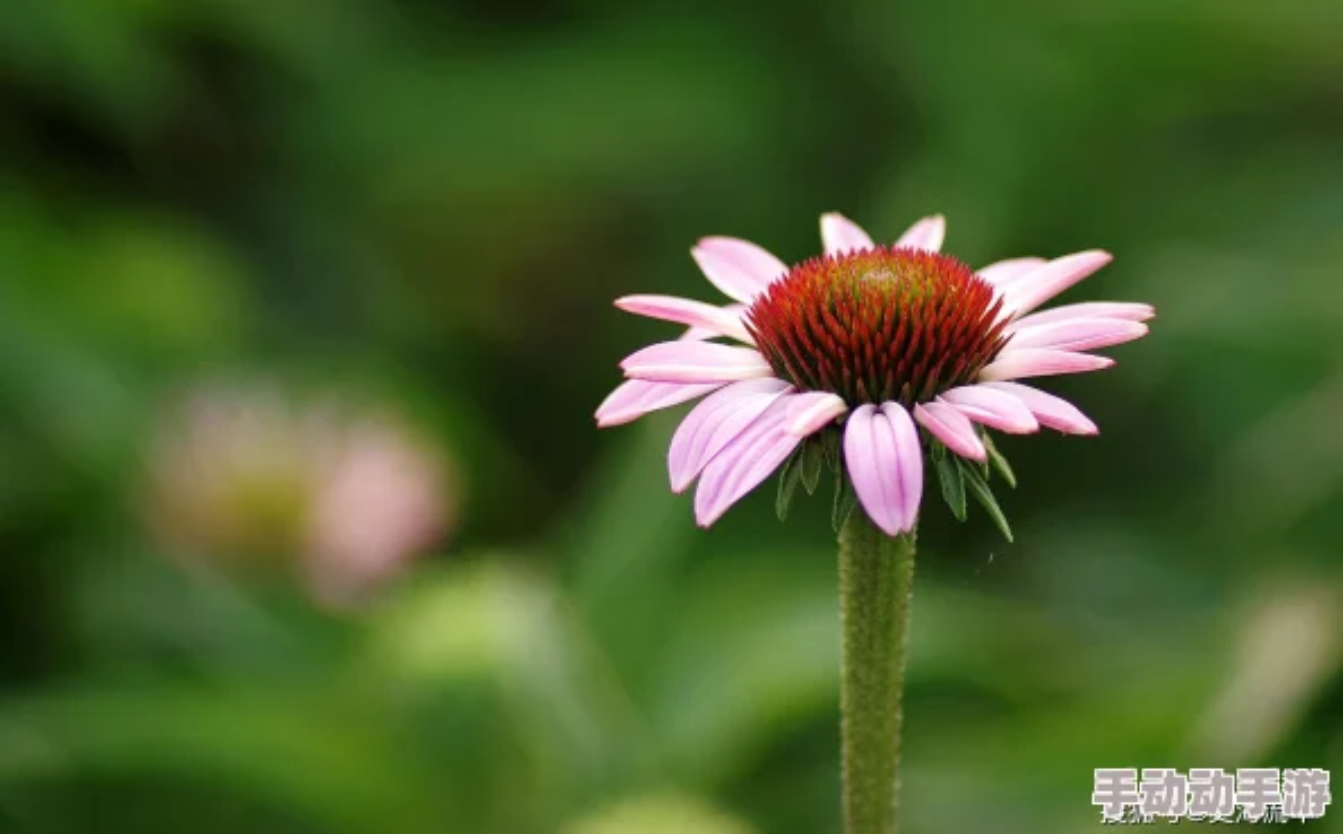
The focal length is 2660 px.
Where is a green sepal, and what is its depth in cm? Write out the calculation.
Location: (984, 496)
Opposite edges: (959, 459), (1011, 539)
Apparent size = √((1011 − 959)² + (539 − 459)²) = 95 px
Real size ≈ 1.1 cm
Depth = focal length × real size ÷ apparent size = 2660 × 1.1 ÷ 95 = 30.8 cm
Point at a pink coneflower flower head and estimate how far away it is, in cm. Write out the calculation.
Location: (864, 367)
Opposite edges: (602, 403), (1145, 331)
Apparent size = √((1145 − 602)² + (403 − 331)²) = 548 px
Real size ≈ 6.6 cm
Depth = focal length × real size ÷ apparent size = 2660 × 6.6 ÷ 548 = 32.0 cm
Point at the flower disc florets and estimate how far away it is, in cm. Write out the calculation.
Location: (878, 324)
Opposite edges: (747, 326), (1004, 324)
Apparent size = √((1004 − 747)² + (326 − 324)²) = 257 px
Real size ≈ 3.2 cm
Depth = focal length × real size ÷ apparent size = 2660 × 3.2 ÷ 257 = 33.1 cm
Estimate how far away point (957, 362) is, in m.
0.321
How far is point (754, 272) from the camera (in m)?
0.364
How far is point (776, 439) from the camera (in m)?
0.300
